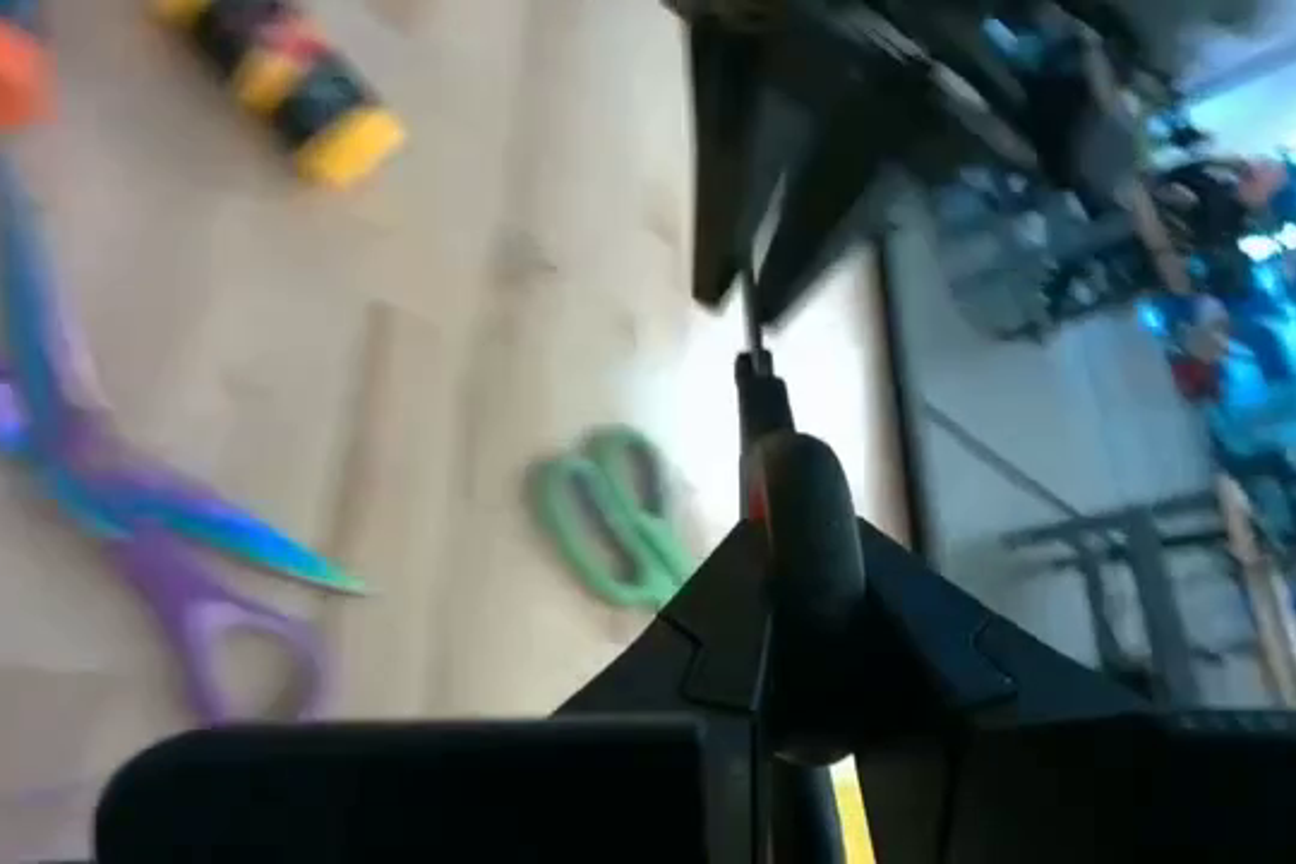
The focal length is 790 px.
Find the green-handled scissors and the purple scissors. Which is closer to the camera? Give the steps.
Green-handled scissors: at (601, 488), depth ≈ 35.0 cm
Purple scissors: at (142, 507), depth ≈ 21.1 cm
Depths: 21.1 < 35.0
Answer: purple scissors
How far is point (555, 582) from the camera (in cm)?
31.7
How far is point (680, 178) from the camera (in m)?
0.476
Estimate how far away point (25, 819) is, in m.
0.179
